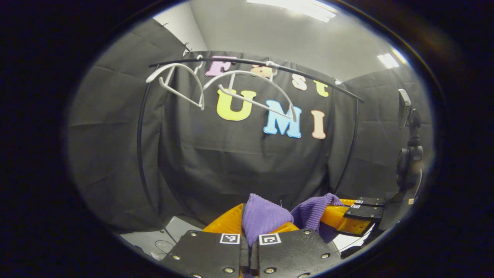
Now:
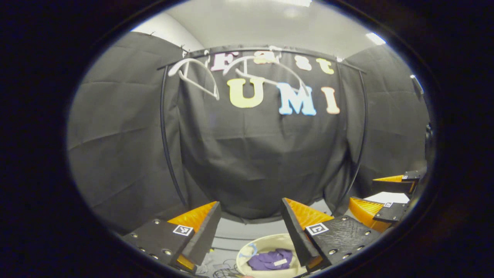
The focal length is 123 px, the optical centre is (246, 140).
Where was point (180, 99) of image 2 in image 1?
[167, 99]
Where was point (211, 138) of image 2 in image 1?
[190, 146]
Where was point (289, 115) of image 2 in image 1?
[273, 135]
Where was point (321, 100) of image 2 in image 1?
[308, 123]
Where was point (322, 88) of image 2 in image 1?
[312, 111]
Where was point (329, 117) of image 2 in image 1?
[313, 142]
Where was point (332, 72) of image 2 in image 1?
[326, 94]
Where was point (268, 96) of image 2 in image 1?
[256, 112]
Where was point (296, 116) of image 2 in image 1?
[280, 137]
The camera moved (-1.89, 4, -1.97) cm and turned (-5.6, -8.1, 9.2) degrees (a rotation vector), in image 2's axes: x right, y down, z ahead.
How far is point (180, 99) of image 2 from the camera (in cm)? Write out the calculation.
In image 1: (167, 99)
Lens distortion: too large to triangulate
Depth by eye ≈ 100.1 cm
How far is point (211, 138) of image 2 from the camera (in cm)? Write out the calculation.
In image 1: (190, 146)
Lens distortion: too large to triangulate
Depth by eye ≈ 98.2 cm
